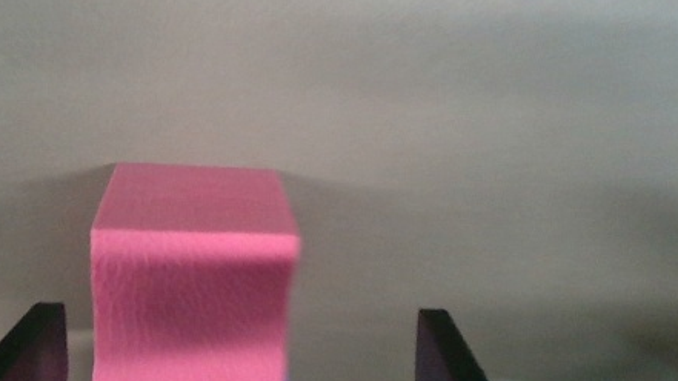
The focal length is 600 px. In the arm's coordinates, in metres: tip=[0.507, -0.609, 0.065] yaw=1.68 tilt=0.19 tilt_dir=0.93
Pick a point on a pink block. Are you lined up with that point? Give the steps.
Pink block: at (194, 245)
Spot straight below the gripper: (240, 321)
Error right in the image ~ -0.011 m
Error up in the image ~ 0.024 m
Image right, in the arm's axes = (cos(yaw), sin(yaw)) = (cos(1.68), sin(1.68)) = (-0.109, 0.994)
Image up, in the arm's axes = (-sin(yaw), cos(yaw)) = (-0.994, -0.109)
Move = error right * image right + error up * image up = -0.011 * (-0.109, 0.994) + 0.024 * (-0.994, -0.109) = (-0.023, -0.014) m
Goal = tip + move = (0.507, -0.609) + (-0.023, -0.014) = (0.484, -0.623) m
Distance to move = sqrt((-0.023)**2 + (-0.014)**2) = 0.027 m
Lined up (within 0.02 m)? 0.027 >= 0.02, so no
